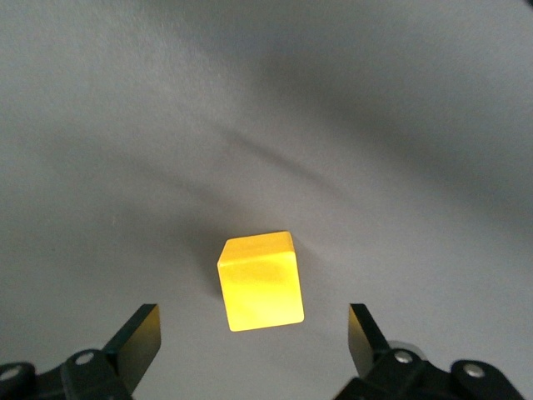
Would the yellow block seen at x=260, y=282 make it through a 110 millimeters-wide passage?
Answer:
Yes
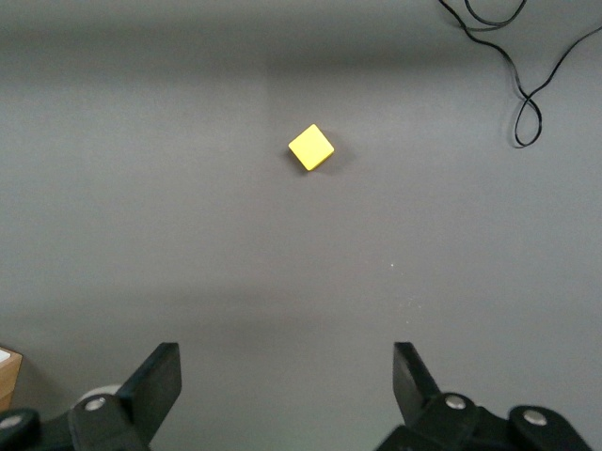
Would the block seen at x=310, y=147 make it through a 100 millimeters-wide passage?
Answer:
Yes
